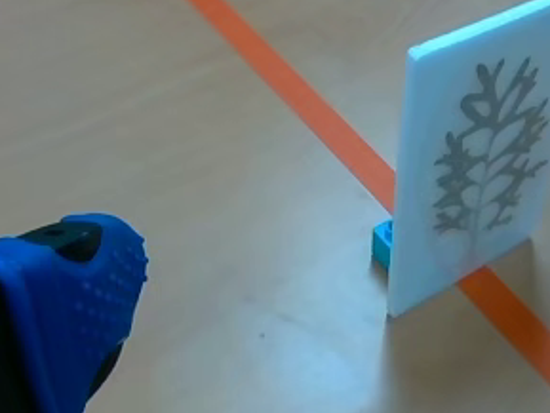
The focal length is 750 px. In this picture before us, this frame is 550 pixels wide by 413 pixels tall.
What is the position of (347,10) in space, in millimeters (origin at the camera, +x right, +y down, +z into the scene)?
(49, -131, 497)

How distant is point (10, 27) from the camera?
0.503 m

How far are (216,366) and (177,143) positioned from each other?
0.142 meters

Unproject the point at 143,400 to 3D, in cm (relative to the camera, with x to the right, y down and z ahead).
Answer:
(-5.6, 8.4, 33.1)

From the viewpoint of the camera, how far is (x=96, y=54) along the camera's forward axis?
481mm

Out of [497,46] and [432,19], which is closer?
[497,46]

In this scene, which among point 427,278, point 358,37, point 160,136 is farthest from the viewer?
point 358,37

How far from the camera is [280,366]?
33.5 centimetres

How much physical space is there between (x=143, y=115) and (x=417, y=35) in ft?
0.590

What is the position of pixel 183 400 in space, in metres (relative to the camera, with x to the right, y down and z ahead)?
(-0.039, 0.084, 0.329)

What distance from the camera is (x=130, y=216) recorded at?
0.397 m

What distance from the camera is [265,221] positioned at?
38.8 cm

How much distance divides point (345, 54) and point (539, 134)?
187 millimetres

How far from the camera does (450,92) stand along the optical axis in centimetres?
25.5

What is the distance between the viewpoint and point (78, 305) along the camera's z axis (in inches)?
4.07

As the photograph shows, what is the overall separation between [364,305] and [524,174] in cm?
9.6

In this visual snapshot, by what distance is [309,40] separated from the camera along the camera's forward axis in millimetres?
478

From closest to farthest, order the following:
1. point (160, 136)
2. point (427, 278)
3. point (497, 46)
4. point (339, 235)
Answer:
point (497, 46) < point (427, 278) < point (339, 235) < point (160, 136)

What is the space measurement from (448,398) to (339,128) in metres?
0.173

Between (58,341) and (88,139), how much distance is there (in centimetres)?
34.7

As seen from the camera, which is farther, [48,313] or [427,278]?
[427,278]

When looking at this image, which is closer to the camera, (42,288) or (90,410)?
(42,288)

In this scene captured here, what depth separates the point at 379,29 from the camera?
18.98 inches
